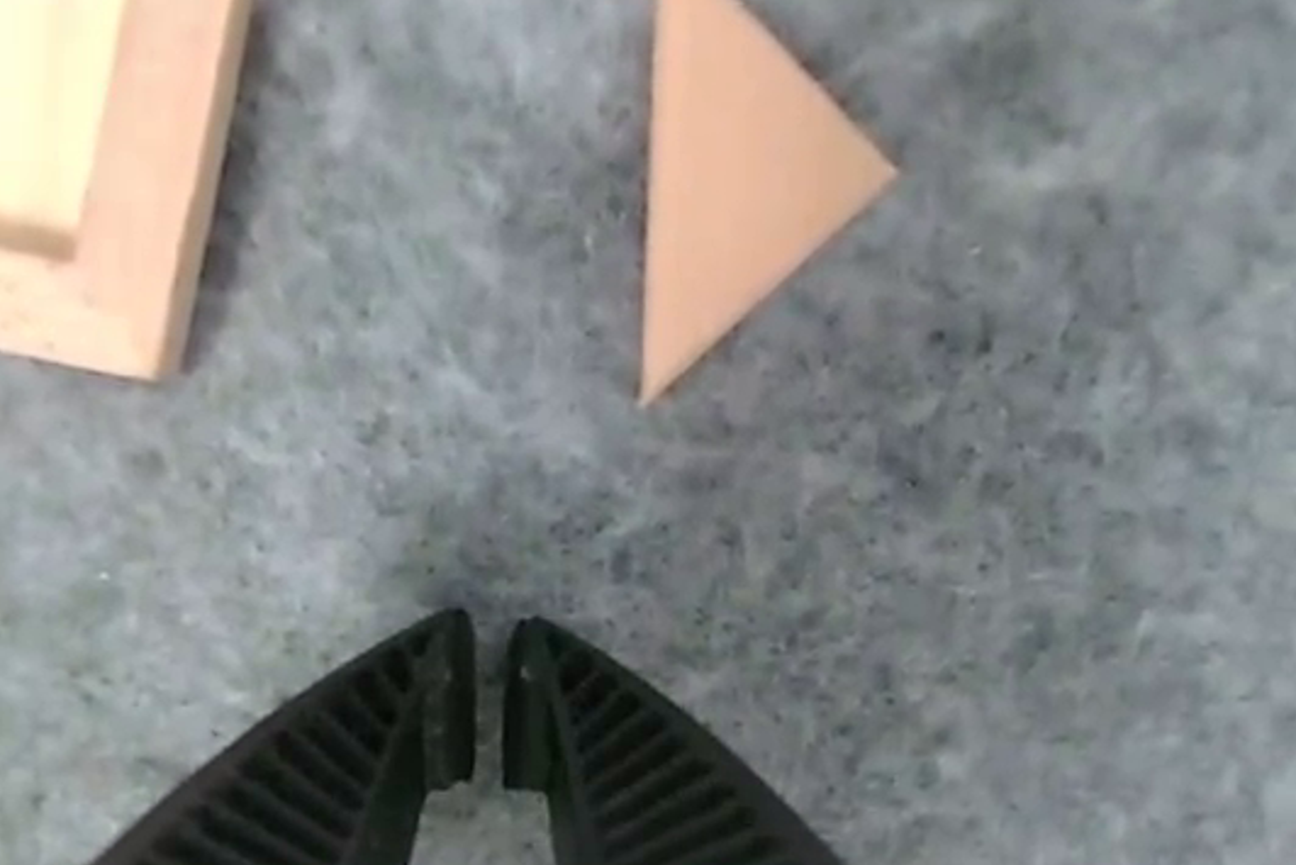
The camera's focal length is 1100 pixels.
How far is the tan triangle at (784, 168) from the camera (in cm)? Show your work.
Physical size ≈ 2.5 cm
Endpoints: (650, 162), (896, 173)
Size in the image = √((896 - 650)² + (173 - 162)²) = 246 px
Distance from the camera = focal length × physical size / size in the image = 1100 × 2.5 / 246 = 11.2 cm
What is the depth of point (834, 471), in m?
0.127
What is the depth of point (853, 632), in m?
0.129
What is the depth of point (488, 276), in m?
0.120
